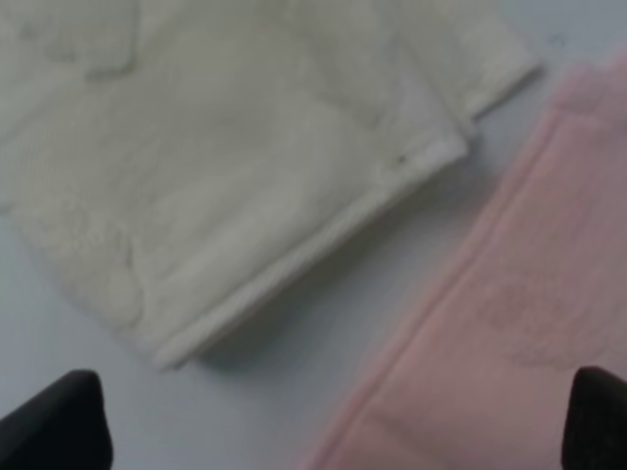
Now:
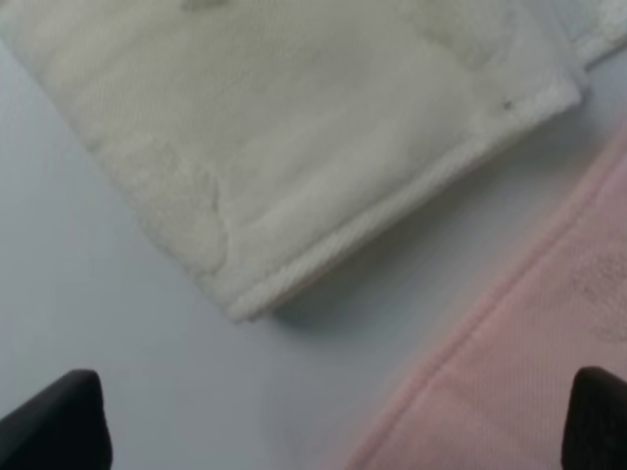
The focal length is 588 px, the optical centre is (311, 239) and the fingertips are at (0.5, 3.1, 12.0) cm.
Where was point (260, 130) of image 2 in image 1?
[170, 191]
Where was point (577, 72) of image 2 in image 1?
[465, 125]
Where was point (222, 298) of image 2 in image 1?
[144, 349]
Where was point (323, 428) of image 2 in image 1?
out of view
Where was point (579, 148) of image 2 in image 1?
[474, 191]
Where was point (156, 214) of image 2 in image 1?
[70, 273]
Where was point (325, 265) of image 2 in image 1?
[243, 313]
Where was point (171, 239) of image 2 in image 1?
[88, 296]
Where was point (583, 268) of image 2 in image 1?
[488, 300]
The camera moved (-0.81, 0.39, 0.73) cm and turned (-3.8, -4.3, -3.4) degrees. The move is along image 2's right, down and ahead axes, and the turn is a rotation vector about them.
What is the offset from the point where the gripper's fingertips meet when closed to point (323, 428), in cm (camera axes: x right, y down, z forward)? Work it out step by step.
Match in image 1: out of view, so can't triangulate
Estimated depth ≈ 17.3 cm
Right of the camera = (x − centre x) × depth / focal length = (323 − 311) × 17.3 / 588 = 0.4 cm
Down from the camera = (y − centre y) × depth / focal length = (428 − 239) × 17.3 / 588 = 5.6 cm
From the fingertips = (right, down, depth) − fingertips = (0.4, 5.6, 17.3) − (0.5, 3.1, 12.0) = (-0.1, 2.5, 5.3) cm
Between the fingers? no
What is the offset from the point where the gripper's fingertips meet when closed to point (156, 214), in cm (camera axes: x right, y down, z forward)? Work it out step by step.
Match in image 1: (70, 273)
Lens distortion: too large to triangulate
Estimated depth ≈ 15.9 cm
Right of the camera = (x − centre x) × depth / focal length = (156 − 311) × 15.9 / 588 = -4.2 cm
Down from the camera = (y − centre y) × depth / focal length = (214 − 239) × 15.9 / 588 = -0.7 cm
From the fingertips = (right, down, depth) − fingertips = (-4.2, -0.7, 15.9) − (0.5, 3.1, 12.0) = (-4.7, -3.8, 3.9) cm
Between the fingers? no
